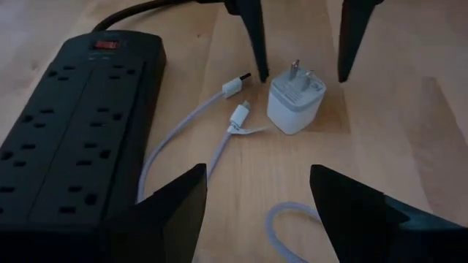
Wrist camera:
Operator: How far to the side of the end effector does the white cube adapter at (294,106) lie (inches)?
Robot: right: 1.2
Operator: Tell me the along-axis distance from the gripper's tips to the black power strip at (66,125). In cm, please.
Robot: 5.9
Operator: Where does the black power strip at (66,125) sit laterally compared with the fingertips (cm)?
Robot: left: 12.9
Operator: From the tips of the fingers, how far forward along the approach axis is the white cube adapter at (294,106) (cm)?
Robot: 6.2
